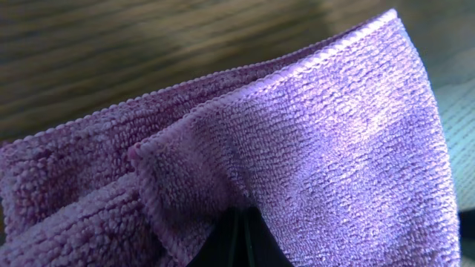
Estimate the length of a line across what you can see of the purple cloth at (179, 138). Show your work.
Physical size ≈ 14.2 cm
Endpoints: (24, 138), (443, 138)
Size in the image = 443 − 24 = 419 px
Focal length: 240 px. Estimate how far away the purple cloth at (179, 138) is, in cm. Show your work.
Depth = focal length × physical size / size in the image = 240 × 14.2 / 419 = 8.1 cm
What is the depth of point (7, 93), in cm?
7.9
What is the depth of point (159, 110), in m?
0.09
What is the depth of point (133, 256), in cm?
7.1
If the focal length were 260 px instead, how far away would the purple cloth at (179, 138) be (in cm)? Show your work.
Depth = focal length × physical size / size in the image = 260 × 14.2 / 419 = 8.8 cm
